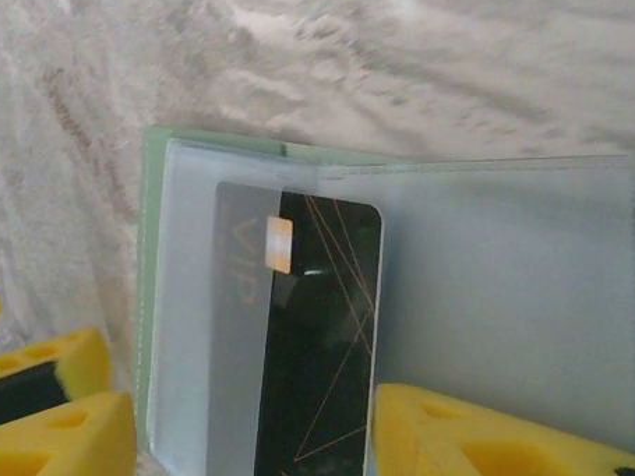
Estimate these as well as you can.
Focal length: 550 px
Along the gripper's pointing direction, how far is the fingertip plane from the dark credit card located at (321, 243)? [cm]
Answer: 2.6 centimeters from the fingertips.
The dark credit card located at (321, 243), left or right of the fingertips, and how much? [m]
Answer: Roughly 0.013 meters to the right.
